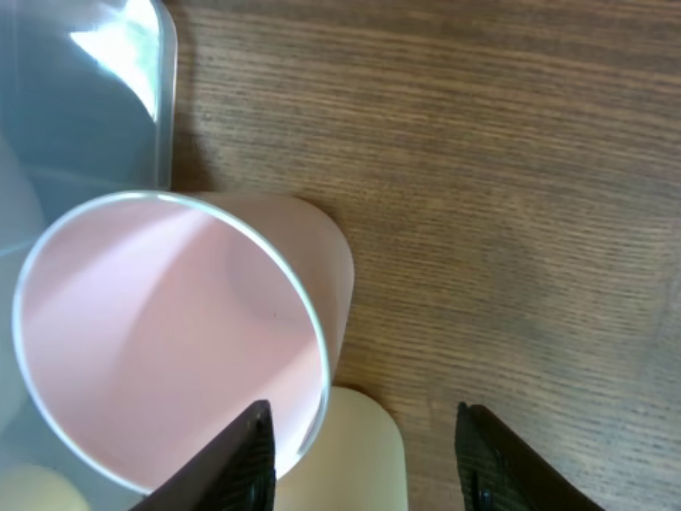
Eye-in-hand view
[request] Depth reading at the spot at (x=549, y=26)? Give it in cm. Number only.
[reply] 14.6
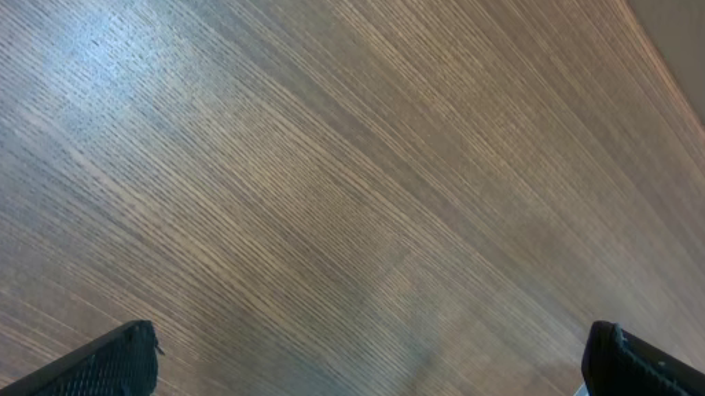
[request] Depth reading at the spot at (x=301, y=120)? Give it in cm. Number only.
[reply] 28.7
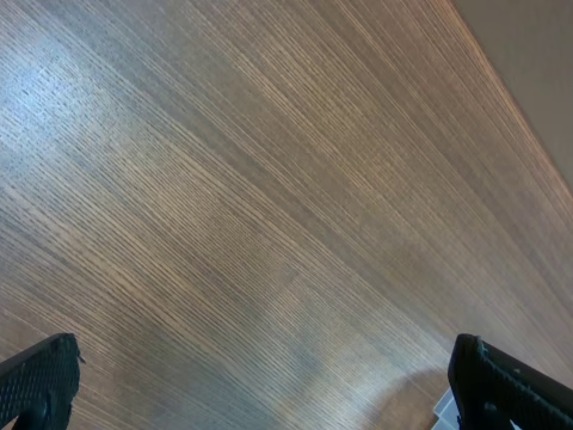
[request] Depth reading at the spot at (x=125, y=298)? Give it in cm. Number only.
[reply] 26.8
